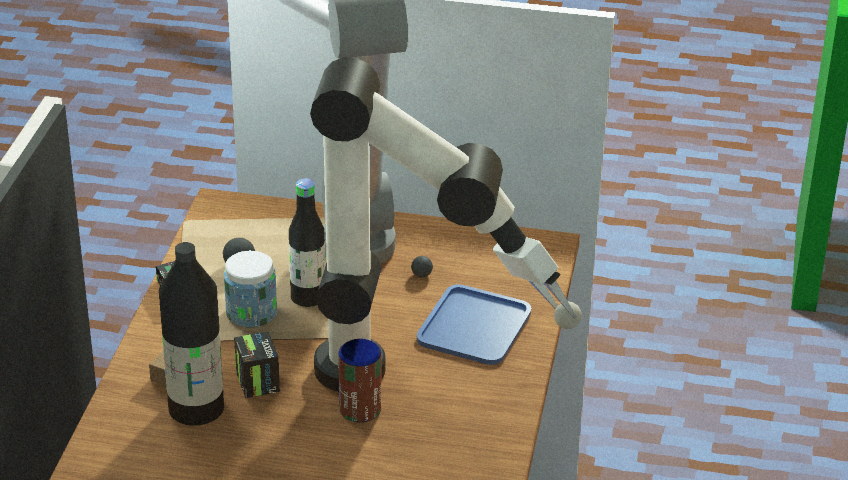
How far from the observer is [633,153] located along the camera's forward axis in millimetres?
5238

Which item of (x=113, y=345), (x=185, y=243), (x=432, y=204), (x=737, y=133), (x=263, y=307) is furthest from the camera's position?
(x=737, y=133)

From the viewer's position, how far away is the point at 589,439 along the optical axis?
427.8cm

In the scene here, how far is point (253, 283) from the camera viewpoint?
3136mm

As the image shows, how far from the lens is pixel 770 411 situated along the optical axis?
4.365 metres

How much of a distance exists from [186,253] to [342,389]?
340mm

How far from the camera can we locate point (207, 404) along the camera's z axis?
297.5 cm

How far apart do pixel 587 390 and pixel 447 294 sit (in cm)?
123.1

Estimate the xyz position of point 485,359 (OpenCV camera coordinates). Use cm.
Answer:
(10.0, 19.5, 312.0)

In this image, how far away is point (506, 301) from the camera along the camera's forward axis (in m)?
3.255

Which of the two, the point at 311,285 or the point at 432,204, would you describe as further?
the point at 432,204

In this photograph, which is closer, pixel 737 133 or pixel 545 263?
pixel 545 263

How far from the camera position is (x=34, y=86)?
548.1 centimetres

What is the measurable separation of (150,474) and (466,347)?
57.6 cm

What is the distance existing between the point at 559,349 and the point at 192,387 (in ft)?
3.833

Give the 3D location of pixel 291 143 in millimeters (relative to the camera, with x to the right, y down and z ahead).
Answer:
(-260, -190, 3761)

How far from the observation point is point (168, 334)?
114.22 inches
